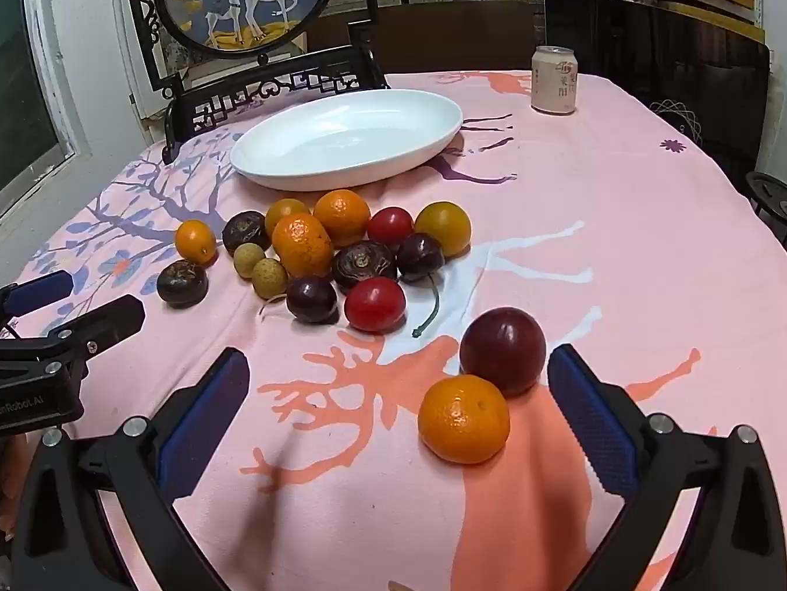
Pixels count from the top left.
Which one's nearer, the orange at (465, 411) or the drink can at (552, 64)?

The orange is the nearer one.

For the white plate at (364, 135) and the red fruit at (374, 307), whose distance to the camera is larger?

The white plate is further.

